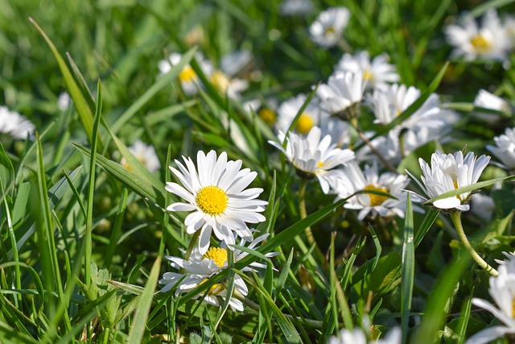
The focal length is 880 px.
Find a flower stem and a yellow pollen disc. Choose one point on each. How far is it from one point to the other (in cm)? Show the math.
Flower stem: at (469, 246), depth ≈ 19.3 cm
Yellow pollen disc: at (212, 200), depth ≈ 20.1 cm
Gap across the image ≈ 5.8 cm
Depth gap = 20.1 − 19.3 = 0.8 cm
Distance = √(gap across the image² + depth gap²) = √(5.8² + 0.8²) = 5.9 cm
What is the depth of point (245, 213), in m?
0.201
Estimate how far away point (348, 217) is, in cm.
24.2
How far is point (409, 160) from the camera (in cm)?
24.9
